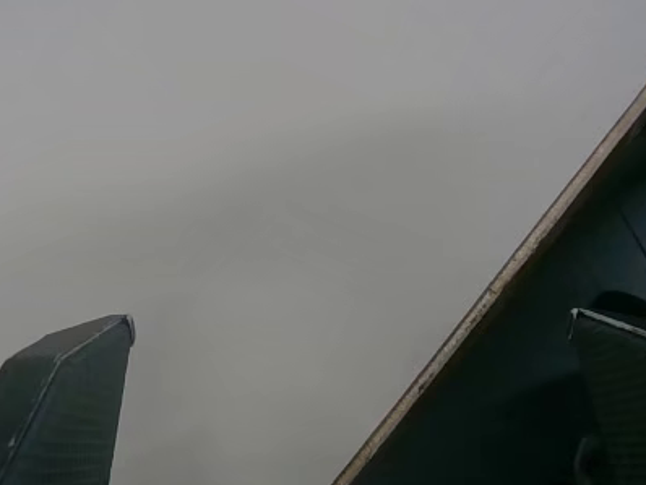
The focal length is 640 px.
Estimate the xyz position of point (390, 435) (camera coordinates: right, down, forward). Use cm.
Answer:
(1.1, 3.4, 11.0)

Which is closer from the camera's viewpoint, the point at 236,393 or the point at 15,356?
the point at 15,356

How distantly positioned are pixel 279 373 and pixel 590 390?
0.169 feet

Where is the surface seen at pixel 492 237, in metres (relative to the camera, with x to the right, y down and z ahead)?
(0.033, -0.001, 0.130)

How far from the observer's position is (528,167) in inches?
5.41

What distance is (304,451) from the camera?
108 mm

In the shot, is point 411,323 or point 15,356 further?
point 411,323

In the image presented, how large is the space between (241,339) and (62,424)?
0.053m

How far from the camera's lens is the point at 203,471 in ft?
0.349

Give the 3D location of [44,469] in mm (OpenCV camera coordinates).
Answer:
(-29, 23, 63)

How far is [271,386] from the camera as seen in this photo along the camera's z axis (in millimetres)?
114

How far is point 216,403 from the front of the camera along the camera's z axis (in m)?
0.113

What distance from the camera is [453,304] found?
0.402 ft

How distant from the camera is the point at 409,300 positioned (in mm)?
123

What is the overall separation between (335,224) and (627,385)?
0.064 meters

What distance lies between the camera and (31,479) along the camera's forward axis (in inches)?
2.35

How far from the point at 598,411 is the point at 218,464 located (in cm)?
6.1

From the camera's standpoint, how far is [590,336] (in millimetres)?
98

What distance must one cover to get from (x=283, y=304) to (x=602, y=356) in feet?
0.186

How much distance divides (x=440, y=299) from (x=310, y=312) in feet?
0.081

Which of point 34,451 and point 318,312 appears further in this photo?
point 318,312
